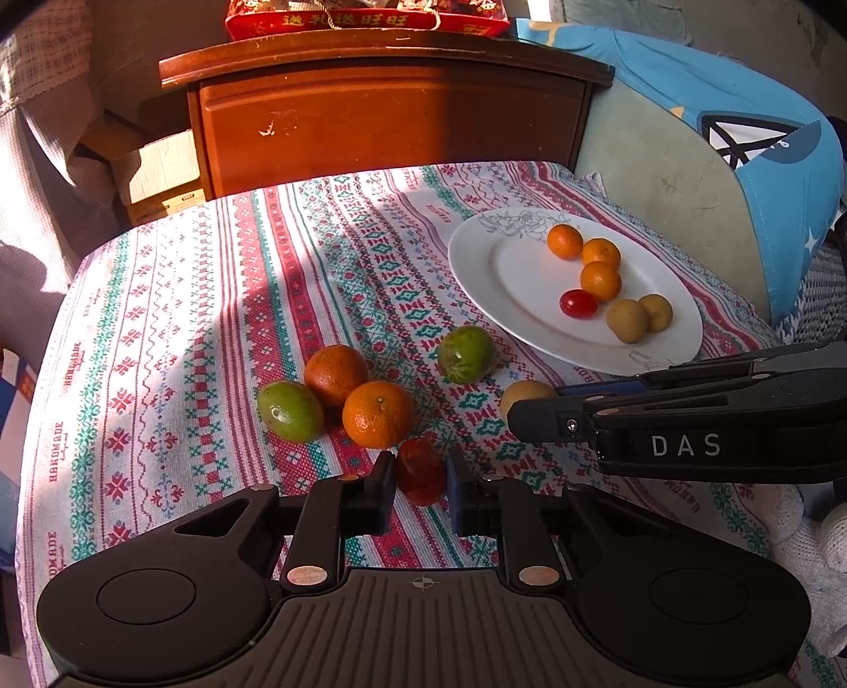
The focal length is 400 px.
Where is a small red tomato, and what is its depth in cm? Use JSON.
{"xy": [418, 466], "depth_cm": 14.0}
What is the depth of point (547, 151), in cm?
42.8
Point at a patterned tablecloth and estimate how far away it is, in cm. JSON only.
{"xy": [212, 318], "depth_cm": 22.4}
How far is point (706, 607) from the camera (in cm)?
4.3
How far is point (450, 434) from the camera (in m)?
0.19
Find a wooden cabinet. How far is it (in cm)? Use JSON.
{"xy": [392, 122], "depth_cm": 34.3}
